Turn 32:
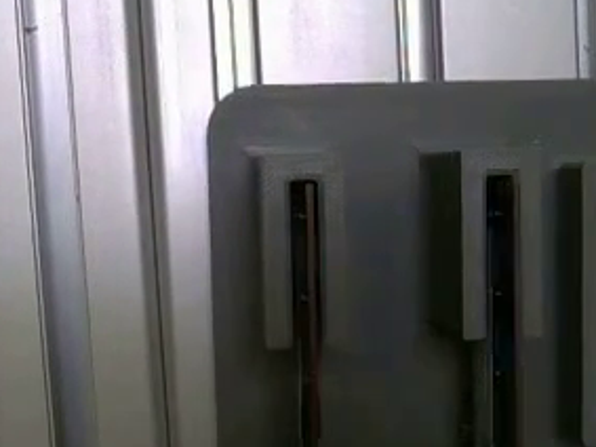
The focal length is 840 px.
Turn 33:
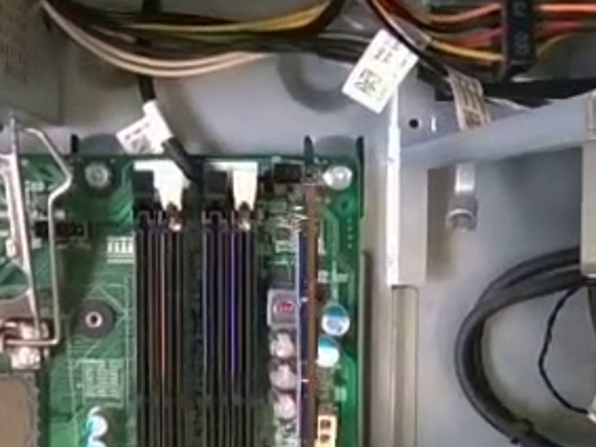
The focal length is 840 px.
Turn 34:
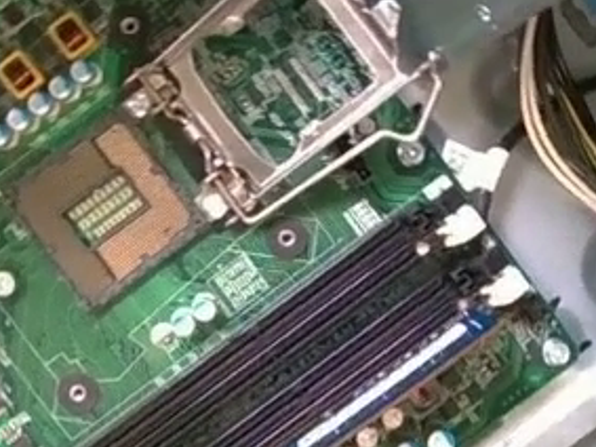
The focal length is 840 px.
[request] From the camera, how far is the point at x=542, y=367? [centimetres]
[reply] 24.8 cm.
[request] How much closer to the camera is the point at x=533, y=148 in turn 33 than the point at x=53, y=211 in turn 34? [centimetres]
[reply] 8.5 cm.
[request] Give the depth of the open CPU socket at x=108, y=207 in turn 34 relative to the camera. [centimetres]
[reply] 23.6 cm.
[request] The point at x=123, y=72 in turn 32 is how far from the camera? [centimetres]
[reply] 17.2 cm.
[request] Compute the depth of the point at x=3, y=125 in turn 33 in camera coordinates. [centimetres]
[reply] 21.9 cm.
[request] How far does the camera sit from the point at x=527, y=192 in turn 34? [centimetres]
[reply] 25.6 cm.
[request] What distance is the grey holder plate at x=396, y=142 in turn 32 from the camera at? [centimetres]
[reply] 16.8 cm.
